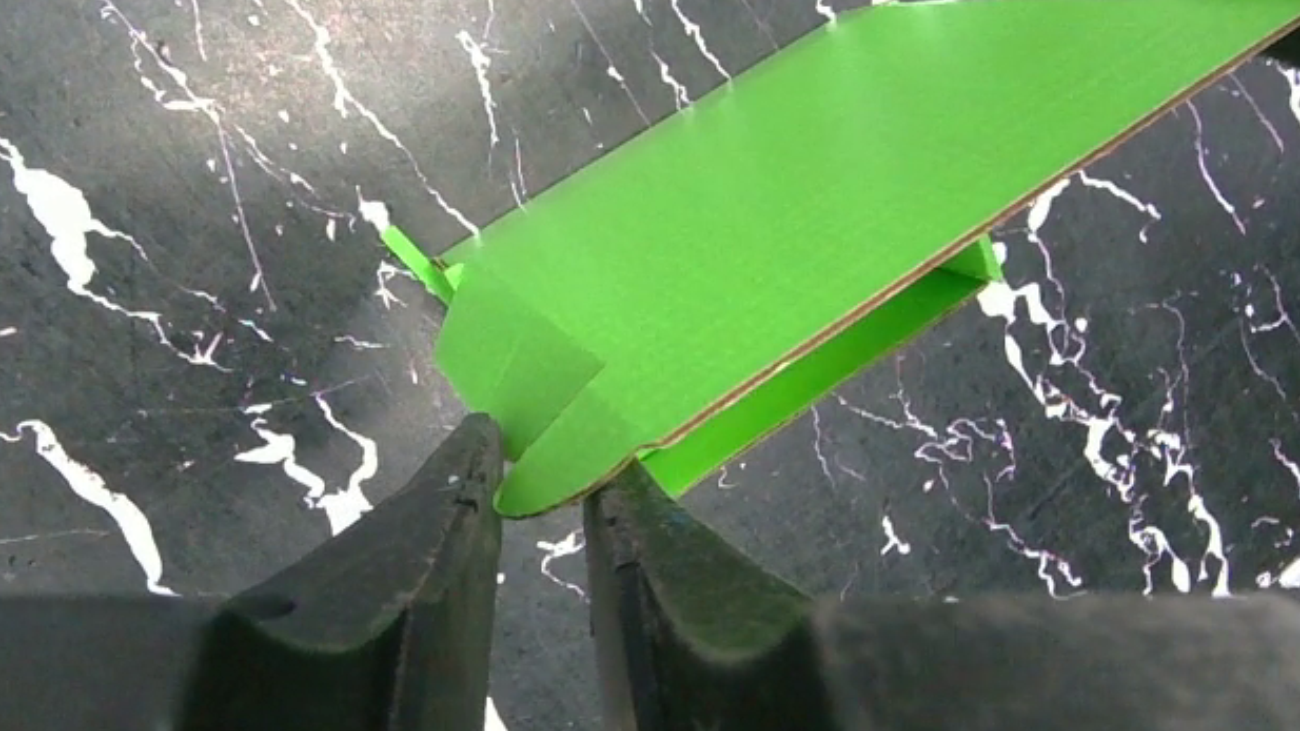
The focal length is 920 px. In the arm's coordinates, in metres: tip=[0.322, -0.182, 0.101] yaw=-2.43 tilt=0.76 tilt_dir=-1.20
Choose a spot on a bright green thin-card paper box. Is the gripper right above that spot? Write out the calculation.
Bright green thin-card paper box: pixel (759, 245)
Where the gripper would land: (540, 426)
Error right in the picture ≈ 0.039 m
Error up in the picture ≈ 0.028 m
Picture right, in the arm's axes = (cos(yaw), sin(yaw)) = (cos(-2.43), sin(-2.43)) = (-0.757, -0.653)
Picture up, in the arm's axes = (-sin(yaw), cos(yaw)) = (0.653, -0.757)
Move = error right × picture right + error up × picture up = 0.039 × (-0.757, -0.653) + 0.028 × (0.653, -0.757) = (-0.011, -0.047) m
Goal = tip + move = (0.322, -0.182) + (-0.011, -0.047) = (0.311, -0.229) m
Distance to move = √((-0.011)² + (-0.047)²) = 0.048 m
Lined up (within 0.02 m)? 0.048 ≥ 0.02, so no
